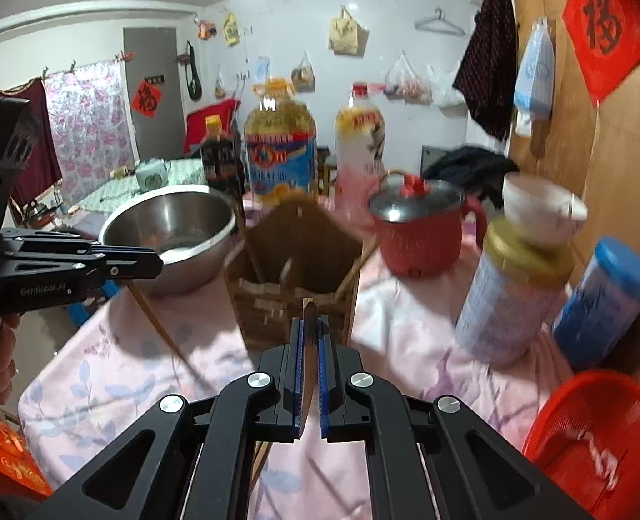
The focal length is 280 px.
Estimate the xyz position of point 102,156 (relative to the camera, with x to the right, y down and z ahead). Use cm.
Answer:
(-194.1, -92.2, 182.4)

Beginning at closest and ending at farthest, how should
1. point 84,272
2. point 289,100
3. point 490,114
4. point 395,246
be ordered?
point 84,272
point 395,246
point 289,100
point 490,114

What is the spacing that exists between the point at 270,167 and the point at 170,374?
0.459 m

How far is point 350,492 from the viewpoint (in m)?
0.208

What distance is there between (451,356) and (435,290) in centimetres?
13.3

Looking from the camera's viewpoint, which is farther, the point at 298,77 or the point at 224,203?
the point at 298,77

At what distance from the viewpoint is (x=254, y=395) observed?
72mm

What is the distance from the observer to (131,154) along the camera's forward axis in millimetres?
2143

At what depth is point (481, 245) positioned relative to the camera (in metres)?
0.431

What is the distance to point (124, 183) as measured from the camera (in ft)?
5.864

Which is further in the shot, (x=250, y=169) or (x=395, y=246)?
(x=250, y=169)

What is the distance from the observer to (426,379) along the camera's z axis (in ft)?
1.048

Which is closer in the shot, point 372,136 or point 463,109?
point 372,136

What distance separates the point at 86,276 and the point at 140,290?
399 mm

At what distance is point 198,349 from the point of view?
0.361 m

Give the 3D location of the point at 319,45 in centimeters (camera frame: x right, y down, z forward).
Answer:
(1.5, -192.6, 198.2)

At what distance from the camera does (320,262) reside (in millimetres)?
324

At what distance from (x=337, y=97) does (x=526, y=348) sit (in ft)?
8.274

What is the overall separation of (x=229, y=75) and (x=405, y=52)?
179.8 centimetres

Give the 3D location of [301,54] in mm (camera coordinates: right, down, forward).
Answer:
(-159, -1897, 2082)

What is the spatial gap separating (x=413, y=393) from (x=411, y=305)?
0.156 meters

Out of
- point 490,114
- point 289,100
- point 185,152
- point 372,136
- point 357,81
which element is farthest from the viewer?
point 185,152

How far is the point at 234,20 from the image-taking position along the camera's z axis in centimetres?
198.4
